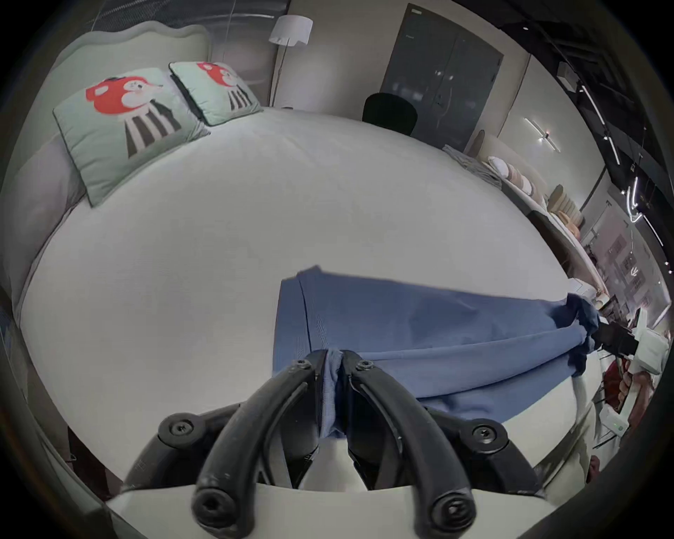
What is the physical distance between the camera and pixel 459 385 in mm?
133

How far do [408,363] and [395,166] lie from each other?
0.487 m

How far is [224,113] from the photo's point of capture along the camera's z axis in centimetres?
53.7

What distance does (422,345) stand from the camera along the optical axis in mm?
157

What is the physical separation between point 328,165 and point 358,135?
41.2 centimetres

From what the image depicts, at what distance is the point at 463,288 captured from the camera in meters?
0.225

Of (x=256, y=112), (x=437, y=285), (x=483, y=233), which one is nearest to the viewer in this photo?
(x=437, y=285)

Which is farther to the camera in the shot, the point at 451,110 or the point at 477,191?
the point at 451,110

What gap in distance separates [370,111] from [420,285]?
5.995 ft

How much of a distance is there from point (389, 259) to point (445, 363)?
0.130 m

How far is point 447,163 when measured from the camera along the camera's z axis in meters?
0.762

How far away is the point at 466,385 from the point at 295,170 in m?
0.396

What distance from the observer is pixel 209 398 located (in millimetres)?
103

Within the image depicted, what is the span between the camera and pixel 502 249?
1.101 ft

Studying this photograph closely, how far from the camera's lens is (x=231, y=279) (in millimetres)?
171

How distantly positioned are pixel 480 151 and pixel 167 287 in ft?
10.735

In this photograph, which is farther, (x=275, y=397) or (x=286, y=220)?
(x=286, y=220)

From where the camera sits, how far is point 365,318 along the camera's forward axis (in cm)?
16.6

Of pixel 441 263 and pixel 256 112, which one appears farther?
pixel 256 112

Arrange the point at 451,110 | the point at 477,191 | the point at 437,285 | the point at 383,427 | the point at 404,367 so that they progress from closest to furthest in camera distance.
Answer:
the point at 383,427 < the point at 404,367 < the point at 437,285 < the point at 477,191 < the point at 451,110

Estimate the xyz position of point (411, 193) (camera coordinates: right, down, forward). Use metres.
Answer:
(0.152, -0.154, 0.373)

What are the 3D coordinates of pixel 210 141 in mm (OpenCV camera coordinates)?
(-346, -346, 395)

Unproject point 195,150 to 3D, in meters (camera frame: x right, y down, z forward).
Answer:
(-0.349, -0.292, 0.350)
